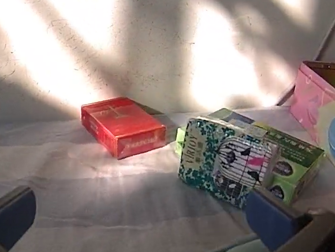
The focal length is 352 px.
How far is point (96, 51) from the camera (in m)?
0.380
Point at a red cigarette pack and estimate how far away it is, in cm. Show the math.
Position in the image: (122, 131)
Edges: (92, 135), (156, 119)
Size in the image = sqrt((156 - 92)^2 + (135 - 119)^2) = 66 px
True size: about 6.8 cm
Depth = focal length * true size / size in the image = 352 * 6.8 / 66 = 36.3 cm
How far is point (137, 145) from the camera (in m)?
0.333
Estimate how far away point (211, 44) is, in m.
0.405
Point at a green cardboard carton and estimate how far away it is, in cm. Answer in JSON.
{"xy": [289, 157], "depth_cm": 28.6}
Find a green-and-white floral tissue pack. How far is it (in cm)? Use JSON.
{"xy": [219, 164], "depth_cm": 26.8}
